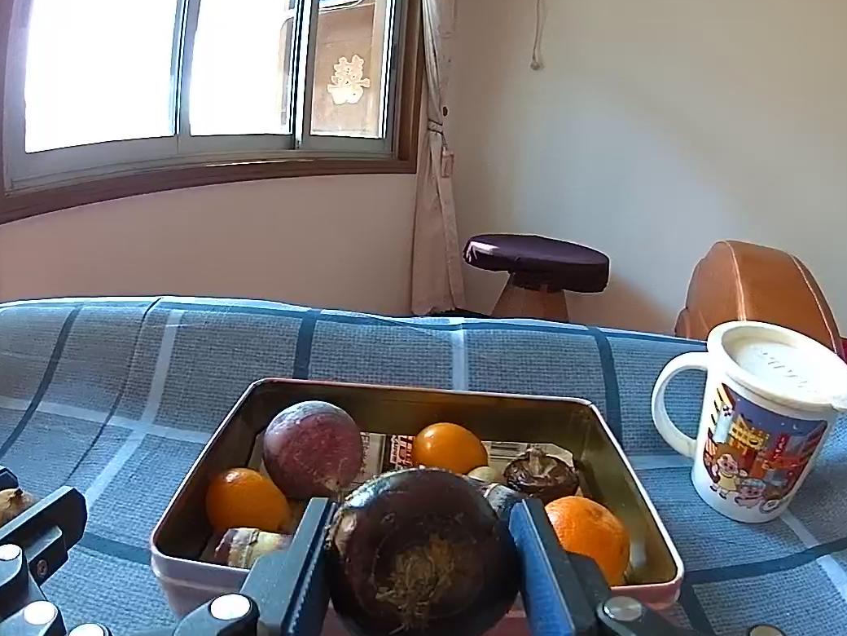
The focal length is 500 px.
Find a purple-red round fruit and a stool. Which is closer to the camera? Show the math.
Purple-red round fruit: at (309, 440), depth ≈ 23.7 cm
Stool: at (545, 267), depth ≈ 183.7 cm
Depths: 23.7 < 183.7
Closer to the camera: purple-red round fruit
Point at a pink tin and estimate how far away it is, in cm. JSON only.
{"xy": [182, 540], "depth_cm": 18.5}
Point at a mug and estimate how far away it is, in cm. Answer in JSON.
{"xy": [775, 389], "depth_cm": 20.7}
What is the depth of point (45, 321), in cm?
33.2
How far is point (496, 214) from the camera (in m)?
2.422
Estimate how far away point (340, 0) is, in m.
1.597
